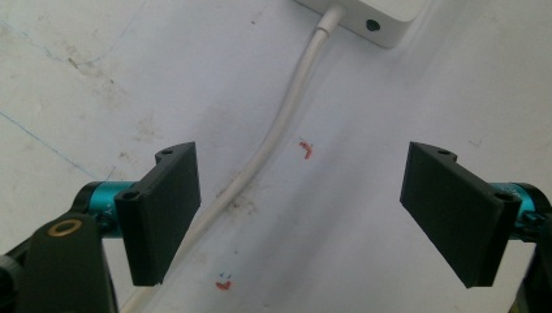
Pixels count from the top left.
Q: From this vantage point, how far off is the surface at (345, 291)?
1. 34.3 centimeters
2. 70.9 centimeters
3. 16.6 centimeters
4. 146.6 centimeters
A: 3
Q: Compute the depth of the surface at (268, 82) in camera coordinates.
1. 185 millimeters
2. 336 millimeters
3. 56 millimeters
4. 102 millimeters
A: 1
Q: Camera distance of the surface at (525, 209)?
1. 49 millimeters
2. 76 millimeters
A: 2
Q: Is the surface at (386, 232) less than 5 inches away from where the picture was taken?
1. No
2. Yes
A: 1
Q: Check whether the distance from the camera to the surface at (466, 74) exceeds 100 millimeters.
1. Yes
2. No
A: 1
